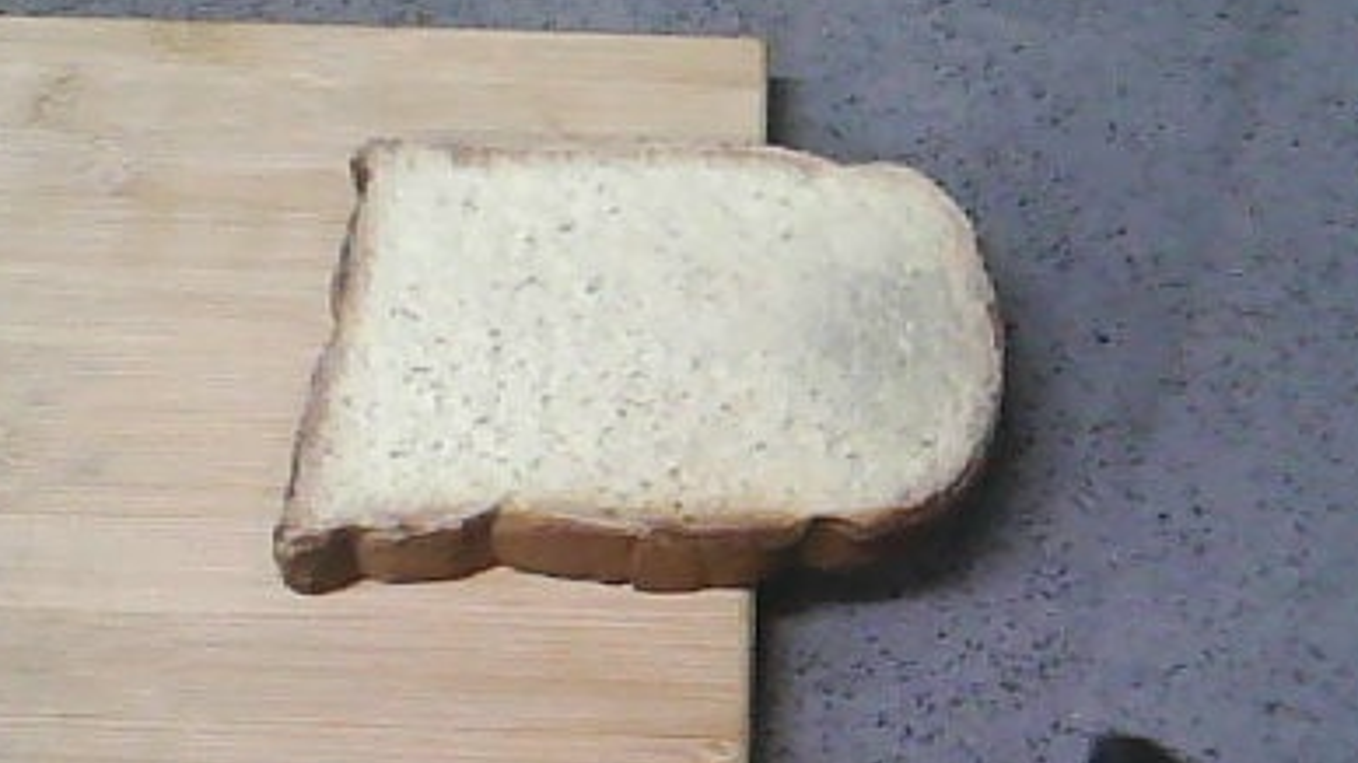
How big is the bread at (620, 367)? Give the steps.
Physical size ≈ 13.6 cm
Edges: (320, 367), (999, 367)
Size in the image = 999 - 320 = 679 px
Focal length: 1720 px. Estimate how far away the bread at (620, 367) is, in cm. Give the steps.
Distance = focal length * physical size / size in the image = 1720 * 13.6 / 679 = 34.5 cm
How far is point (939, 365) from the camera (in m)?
0.345
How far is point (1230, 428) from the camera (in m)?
0.374
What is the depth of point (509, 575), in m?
0.336
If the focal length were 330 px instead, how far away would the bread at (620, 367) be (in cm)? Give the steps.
Distance = focal length * physical size / size in the image = 330 * 13.6 / 679 = 6.6 cm
